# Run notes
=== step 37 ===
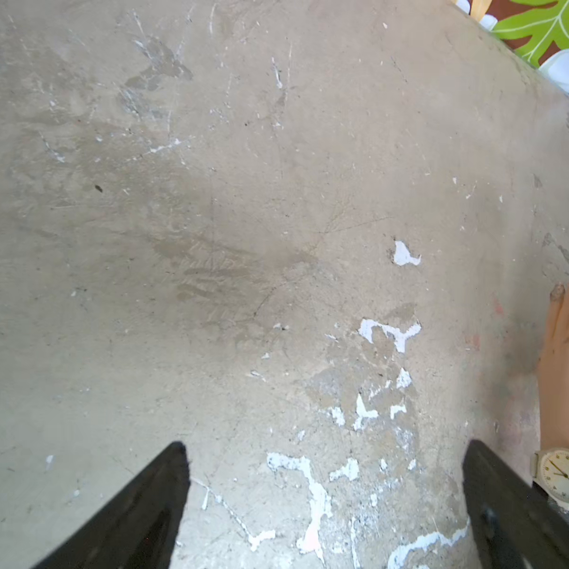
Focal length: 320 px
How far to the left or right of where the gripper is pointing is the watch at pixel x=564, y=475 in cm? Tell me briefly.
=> Maybe 15.4 centimetres right.
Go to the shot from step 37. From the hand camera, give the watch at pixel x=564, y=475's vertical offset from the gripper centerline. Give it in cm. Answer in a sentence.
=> That's 11.2 centimetres down, gripper frame.
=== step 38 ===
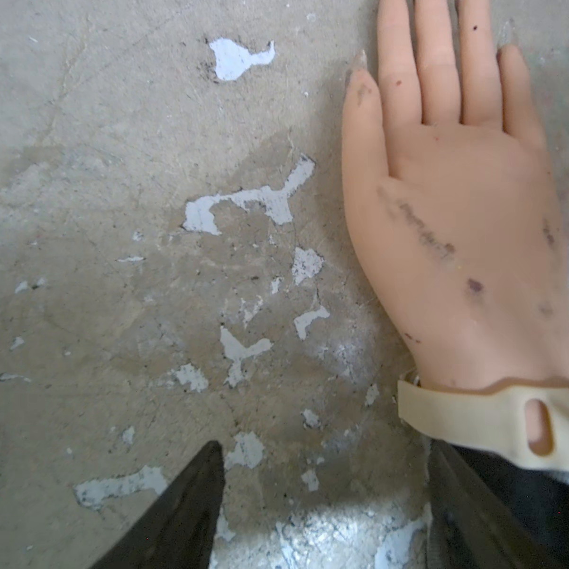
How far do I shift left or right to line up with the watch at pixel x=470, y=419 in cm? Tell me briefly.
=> 4.2 centimetres right.
